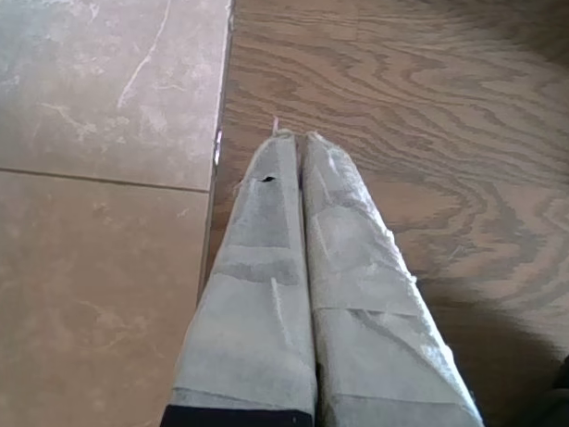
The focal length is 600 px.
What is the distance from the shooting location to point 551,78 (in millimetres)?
619

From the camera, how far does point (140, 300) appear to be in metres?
0.584

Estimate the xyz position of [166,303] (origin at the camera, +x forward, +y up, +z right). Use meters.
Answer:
(0.587, -0.089, -0.118)

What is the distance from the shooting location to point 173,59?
23.40 inches

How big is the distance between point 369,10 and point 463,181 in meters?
0.200

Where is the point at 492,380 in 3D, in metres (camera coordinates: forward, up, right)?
(0.616, -0.166, 0.208)

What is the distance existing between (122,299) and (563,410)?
38.8 centimetres

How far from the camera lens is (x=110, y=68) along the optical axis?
589mm

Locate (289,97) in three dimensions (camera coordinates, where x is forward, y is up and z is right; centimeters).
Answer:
(60.2, 11.9, 0.5)

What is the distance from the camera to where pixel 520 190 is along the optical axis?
0.617m

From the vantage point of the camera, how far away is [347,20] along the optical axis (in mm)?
607

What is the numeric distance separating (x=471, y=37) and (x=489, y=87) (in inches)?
2.17

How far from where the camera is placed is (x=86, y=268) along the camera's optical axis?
1.906 feet

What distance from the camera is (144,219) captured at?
0.588 m

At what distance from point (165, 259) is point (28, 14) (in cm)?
29.1

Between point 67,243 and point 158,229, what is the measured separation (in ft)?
0.304

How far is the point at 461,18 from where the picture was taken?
0.614 m

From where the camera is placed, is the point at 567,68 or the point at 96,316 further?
the point at 567,68

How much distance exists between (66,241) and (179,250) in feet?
0.376
